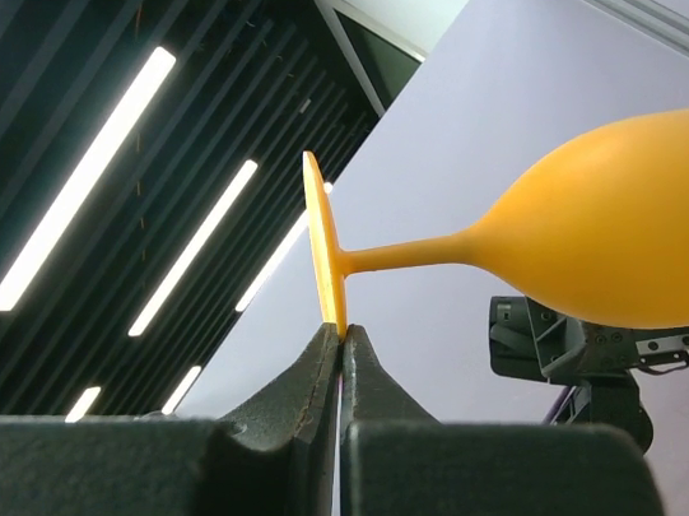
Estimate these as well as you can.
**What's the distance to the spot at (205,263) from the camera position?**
approx. 2.91 metres

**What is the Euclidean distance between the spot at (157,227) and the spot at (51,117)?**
approx. 0.82 metres

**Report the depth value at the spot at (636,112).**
approx. 0.75 metres

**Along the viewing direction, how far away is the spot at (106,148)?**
approx. 1.83 metres

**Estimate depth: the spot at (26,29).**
approx. 1.45 metres

